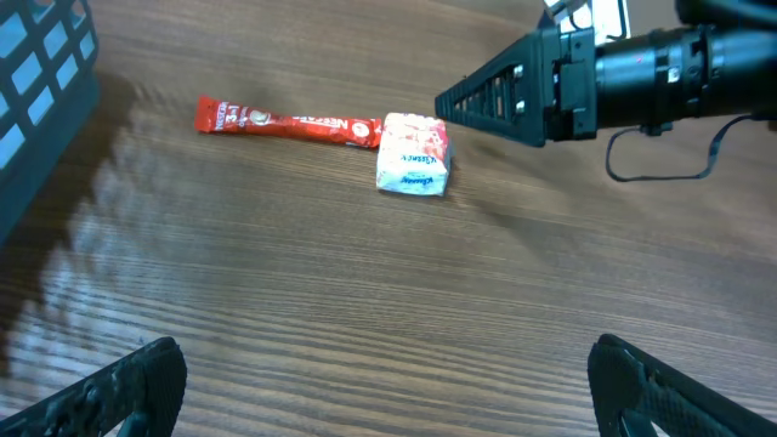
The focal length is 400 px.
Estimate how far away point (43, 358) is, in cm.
20.1
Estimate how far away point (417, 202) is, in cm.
31.8
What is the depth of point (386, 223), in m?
0.30
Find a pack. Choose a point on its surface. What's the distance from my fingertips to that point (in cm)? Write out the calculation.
Where the fingertips would meet: pixel (385, 358), depth ≈ 9.5 cm
Pack: pixel (413, 154), depth ≈ 30.2 cm
Ahead = object depth - fingertip depth = 30.2 - 9.5 = 20.7 cm
Right of the fingertips ≈ 1.9 cm
Down from the fingertips ≈ -8.3 cm
Distance = sqrt(ahead^2 + right^2 + down^2) = sqrt(20.7^2 + 1.9^2 + (-8.3)^2) = 22.4 cm
